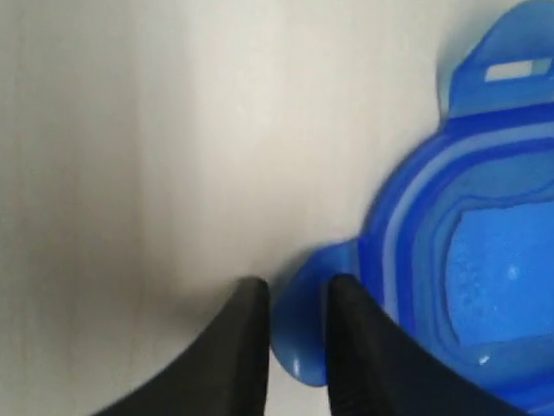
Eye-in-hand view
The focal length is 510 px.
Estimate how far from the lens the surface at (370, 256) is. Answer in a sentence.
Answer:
The surface at (370, 256) is at a depth of 12.0 centimetres.
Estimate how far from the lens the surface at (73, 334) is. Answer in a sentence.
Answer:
The surface at (73, 334) is at a depth of 11.2 centimetres.
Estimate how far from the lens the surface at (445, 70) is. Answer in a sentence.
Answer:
The surface at (445, 70) is at a depth of 11.5 centimetres.
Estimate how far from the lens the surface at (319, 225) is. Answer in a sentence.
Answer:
The surface at (319, 225) is at a depth of 11.7 centimetres.
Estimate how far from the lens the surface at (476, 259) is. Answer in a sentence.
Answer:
The surface at (476, 259) is at a depth of 12.6 centimetres.
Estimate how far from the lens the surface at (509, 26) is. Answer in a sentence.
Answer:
The surface at (509, 26) is at a depth of 11.6 centimetres.
